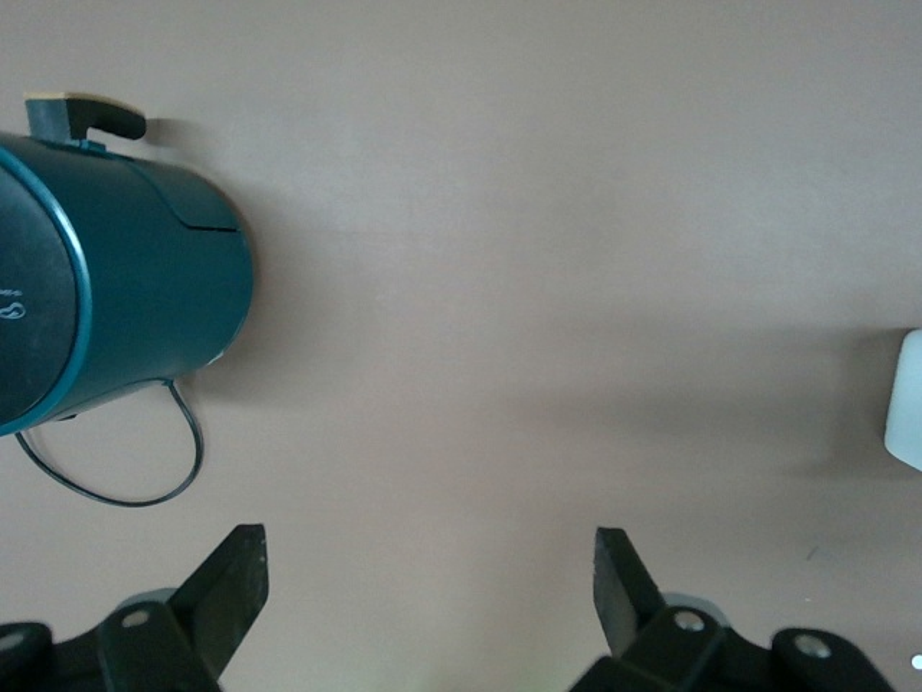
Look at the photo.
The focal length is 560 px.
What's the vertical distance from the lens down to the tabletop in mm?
604mm.
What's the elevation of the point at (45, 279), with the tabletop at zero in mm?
254mm.
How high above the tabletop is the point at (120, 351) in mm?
210mm.
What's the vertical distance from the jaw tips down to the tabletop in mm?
454mm.
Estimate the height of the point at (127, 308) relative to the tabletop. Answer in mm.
210mm.
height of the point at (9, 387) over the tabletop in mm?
256mm.
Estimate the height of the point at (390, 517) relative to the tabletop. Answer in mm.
0mm.
